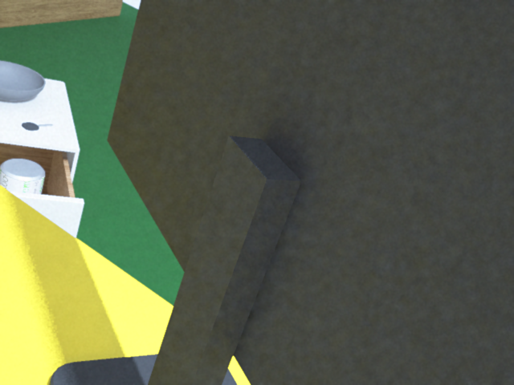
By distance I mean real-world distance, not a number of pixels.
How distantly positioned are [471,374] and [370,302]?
0.231 ft

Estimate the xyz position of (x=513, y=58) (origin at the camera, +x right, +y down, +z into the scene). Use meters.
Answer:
(0.109, -0.057, 0.287)

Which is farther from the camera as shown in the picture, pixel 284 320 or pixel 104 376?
pixel 104 376

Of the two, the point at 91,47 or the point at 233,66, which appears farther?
the point at 91,47

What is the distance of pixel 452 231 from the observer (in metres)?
0.311

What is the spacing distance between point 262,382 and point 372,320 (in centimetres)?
11.9

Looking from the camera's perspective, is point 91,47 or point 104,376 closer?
point 104,376

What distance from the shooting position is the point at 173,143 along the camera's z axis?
0.571 m

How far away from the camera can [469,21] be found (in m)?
0.307

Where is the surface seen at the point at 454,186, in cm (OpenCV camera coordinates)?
(9.1, -0.3, 31.1)

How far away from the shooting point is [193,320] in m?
0.470

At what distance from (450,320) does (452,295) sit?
0.012 metres

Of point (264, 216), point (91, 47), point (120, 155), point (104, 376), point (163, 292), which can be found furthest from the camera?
point (91, 47)

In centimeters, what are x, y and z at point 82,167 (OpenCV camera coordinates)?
(-74.7, -10.8, 289.1)

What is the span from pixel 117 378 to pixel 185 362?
5.72 inches

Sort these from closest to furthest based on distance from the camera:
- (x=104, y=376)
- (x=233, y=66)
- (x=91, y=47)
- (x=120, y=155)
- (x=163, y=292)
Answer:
(x=233, y=66) → (x=104, y=376) → (x=120, y=155) → (x=163, y=292) → (x=91, y=47)

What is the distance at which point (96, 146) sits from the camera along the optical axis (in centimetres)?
310.6

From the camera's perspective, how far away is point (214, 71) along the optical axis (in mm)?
514

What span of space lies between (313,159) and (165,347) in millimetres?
199

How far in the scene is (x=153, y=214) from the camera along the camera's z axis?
0.599m

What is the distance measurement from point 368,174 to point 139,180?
31.8 cm

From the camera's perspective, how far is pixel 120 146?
676mm

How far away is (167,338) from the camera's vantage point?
0.504m
